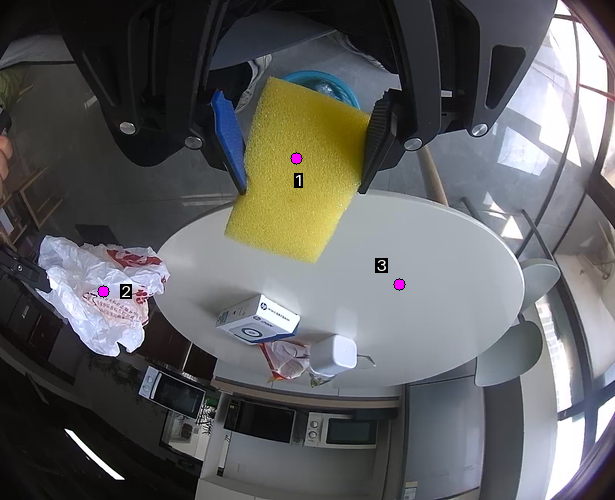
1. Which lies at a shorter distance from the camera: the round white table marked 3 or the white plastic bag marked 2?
the white plastic bag
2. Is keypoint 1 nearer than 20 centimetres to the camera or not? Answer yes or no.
yes
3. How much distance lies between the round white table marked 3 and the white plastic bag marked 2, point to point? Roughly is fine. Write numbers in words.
twenty-nine centimetres
